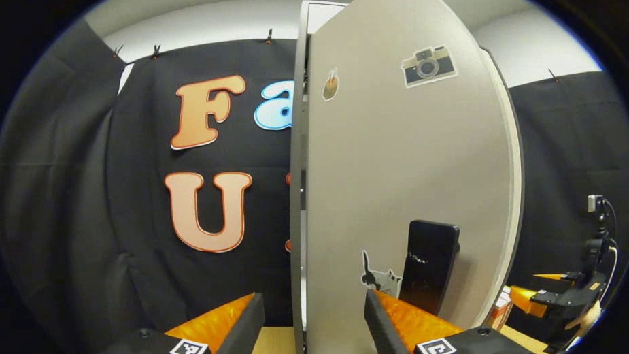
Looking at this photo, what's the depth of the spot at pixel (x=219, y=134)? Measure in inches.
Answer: 27.7 in
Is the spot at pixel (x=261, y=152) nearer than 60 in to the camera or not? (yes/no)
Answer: yes
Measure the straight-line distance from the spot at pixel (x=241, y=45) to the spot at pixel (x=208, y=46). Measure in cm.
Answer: 16.1 cm
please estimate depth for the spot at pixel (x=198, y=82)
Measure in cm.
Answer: 72.7 cm
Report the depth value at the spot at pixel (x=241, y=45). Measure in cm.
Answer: 78.3 cm
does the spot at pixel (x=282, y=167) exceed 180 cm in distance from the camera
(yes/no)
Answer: no
